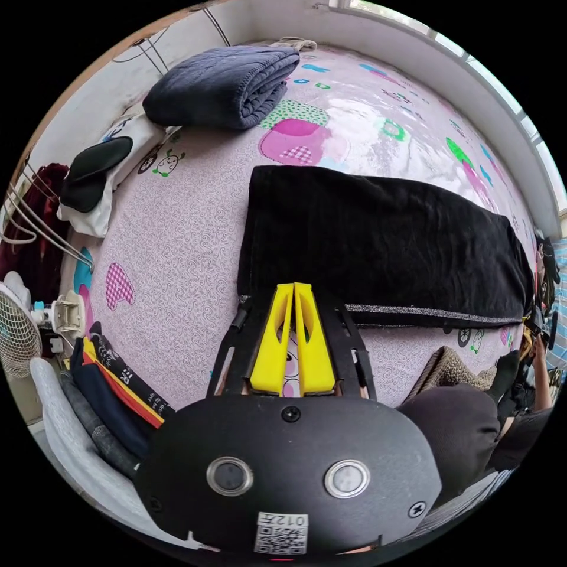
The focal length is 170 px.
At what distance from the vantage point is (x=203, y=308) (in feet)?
0.681

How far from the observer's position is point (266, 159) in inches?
8.47

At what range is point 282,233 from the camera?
0.205 m

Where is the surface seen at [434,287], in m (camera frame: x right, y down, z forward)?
(0.220, -0.001, 0.187)

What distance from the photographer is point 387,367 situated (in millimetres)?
201

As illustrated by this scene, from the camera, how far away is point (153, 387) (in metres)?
0.204

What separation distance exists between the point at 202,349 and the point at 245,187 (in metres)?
0.238

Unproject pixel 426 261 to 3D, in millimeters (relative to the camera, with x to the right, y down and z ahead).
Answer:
(206, -40, 189)

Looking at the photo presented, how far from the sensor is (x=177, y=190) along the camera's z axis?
0.215 metres

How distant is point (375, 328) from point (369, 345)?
0.96 inches

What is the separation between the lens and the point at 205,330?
8.11 inches

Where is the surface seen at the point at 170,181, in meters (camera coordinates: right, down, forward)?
(-0.204, -0.191, 0.216)

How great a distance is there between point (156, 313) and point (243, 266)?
159mm

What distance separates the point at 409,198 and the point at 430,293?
145 millimetres

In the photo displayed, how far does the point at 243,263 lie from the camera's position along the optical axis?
0.672ft

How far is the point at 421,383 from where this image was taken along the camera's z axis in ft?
0.642

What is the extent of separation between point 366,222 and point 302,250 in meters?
0.094

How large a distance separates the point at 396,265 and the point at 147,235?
38.0cm
